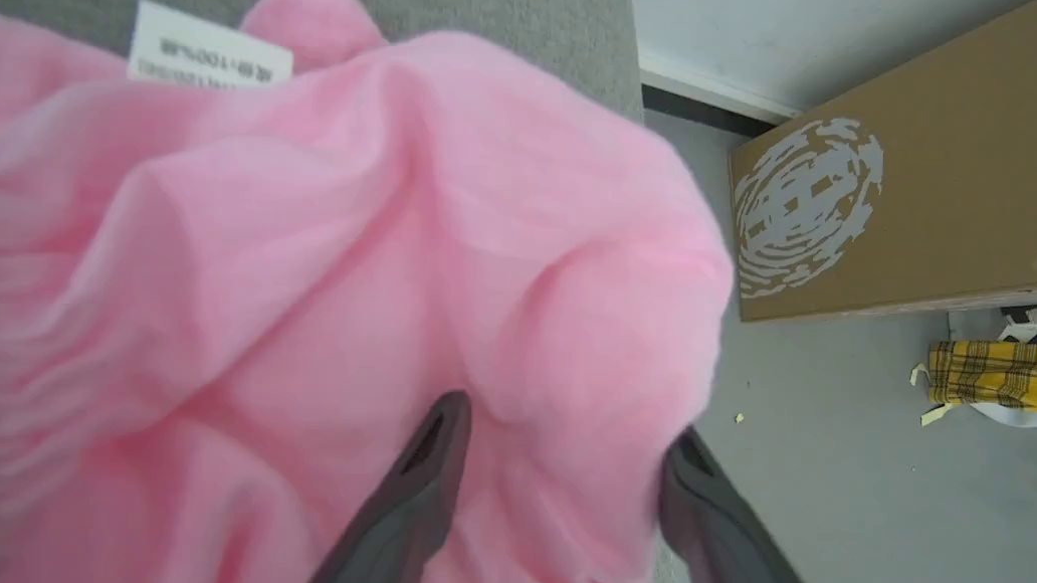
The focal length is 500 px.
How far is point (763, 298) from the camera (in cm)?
63.1
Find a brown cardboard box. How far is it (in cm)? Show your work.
Position in the image: (971, 164)
Edge pixels: (961, 36), (983, 302)
Span in pixels = √((983 − 961)² + (302 − 36)²) = 267 px
Actual span ≈ 24.0 cm
Distance = focal length × actual span / span in pixels = 500 × 24.0 / 267 = 44.9 cm
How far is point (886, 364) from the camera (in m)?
0.788
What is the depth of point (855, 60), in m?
0.548
